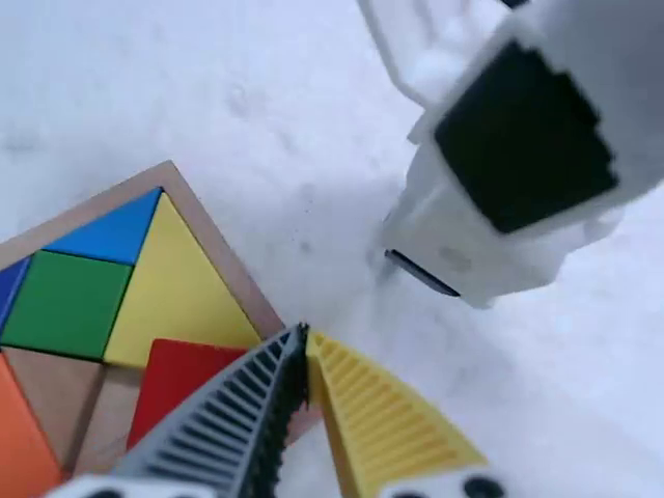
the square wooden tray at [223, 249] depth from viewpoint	7.4 inches.
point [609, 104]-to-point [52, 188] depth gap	5.4 inches.
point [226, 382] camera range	4.1 inches.
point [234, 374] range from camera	4.2 inches.
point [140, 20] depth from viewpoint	9.5 inches.
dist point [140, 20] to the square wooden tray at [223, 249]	5.5 inches.
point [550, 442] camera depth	7.2 inches.
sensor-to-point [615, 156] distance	2.6 inches.
